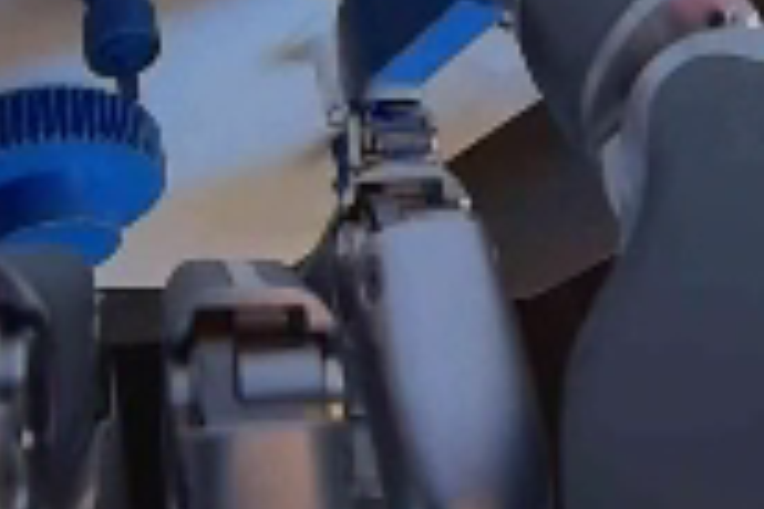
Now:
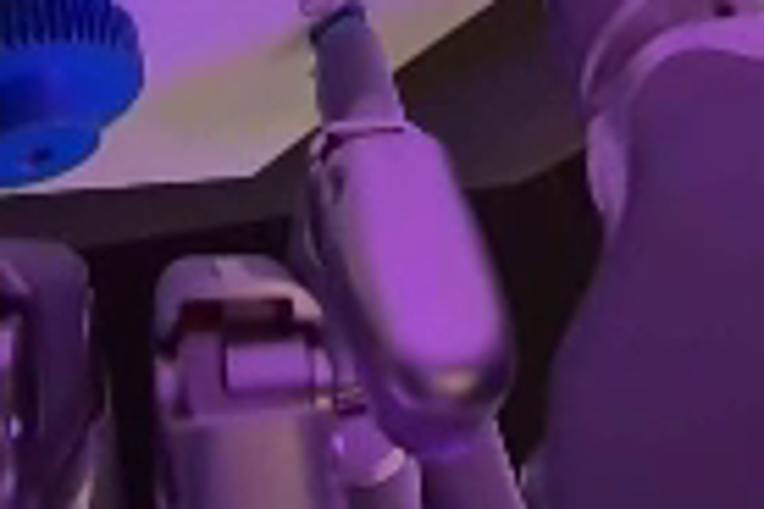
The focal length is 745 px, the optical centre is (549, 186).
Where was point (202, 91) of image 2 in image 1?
[223, 197]
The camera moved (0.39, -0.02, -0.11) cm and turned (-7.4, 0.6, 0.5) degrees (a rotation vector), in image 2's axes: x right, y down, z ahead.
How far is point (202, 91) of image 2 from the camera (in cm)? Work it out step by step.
Match in image 1: (223, 197)
Lens distortion: too large to triangulate
Depth: about 22.4 cm
